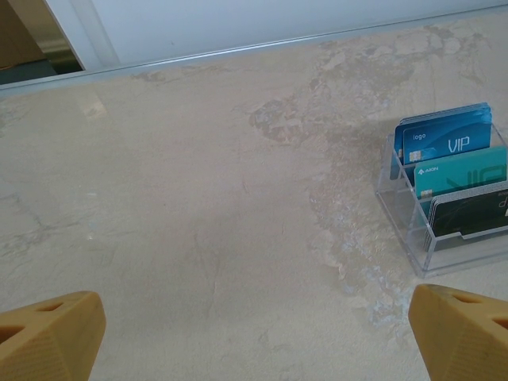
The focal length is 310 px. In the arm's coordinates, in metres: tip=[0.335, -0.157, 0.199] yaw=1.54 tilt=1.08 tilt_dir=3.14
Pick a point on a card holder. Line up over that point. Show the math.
Card holder: at (454, 252)
Spot straight below the gripper: (261, 368)
Gap right in the image ≈ 0.176 m
Gap up in the image ≈ 0.091 m
Image right, in the arm's axes = (cos(yaw), sin(yaw)) = (cos(1.54), sin(1.54)) = (0.031, 1.000)
Image up, in the arm's axes = (-sin(yaw), cos(yaw)) = (-1.000, 0.031)
Move = gap right × image right + gap up × image up = 0.176 × (0.031, 1.000) + 0.091 × (-1.000, 0.031) = (-0.086, 0.179) m
Goal = tip + move = (0.335, -0.157) + (-0.086, 0.179) = (0.249, 0.022) m
Distance to move = √((-0.086)² + 0.179²) = 0.199 m
Lined up before moving (within 0.02 m)? 0.199 ≥ 0.02, so no
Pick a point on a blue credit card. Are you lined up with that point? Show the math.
Blue credit card: at (480, 110)
Spot straight below the gripper: (261, 368)
Gap right in the image ≈ 0.200 m
Gap up in the image ≈ 0.193 m
Image right, in the arm's axes = (cos(yaw), sin(yaw)) = (cos(1.54), sin(1.54)) = (0.031, 1.000)
Image up, in the arm's axes = (-sin(yaw), cos(yaw)) = (-1.000, 0.031)
Move = gap right × image right + gap up × image up = 0.200 × (0.031, 1.000) + 0.193 × (-1.000, 0.031) = (-0.187, 0.206) m
Goal = tip + move = (0.335, -0.157) + (-0.187, 0.206) = (0.148, 0.049) m
Distance to move = √((-0.187)² + 0.206²) = 0.278 m
Lined up (within 0.02 m)? 0.278 ≥ 0.02, so no
